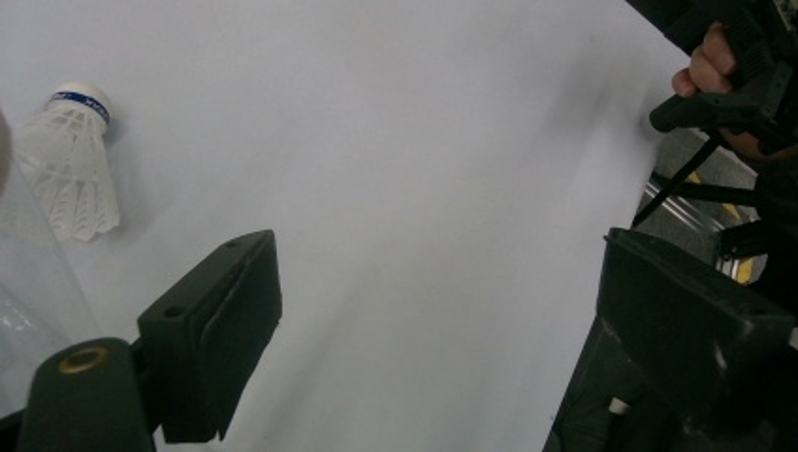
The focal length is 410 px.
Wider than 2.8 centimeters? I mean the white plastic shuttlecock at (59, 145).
Yep.
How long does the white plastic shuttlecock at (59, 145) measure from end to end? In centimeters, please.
7.5 centimeters.
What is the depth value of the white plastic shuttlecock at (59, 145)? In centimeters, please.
20.9 centimeters.
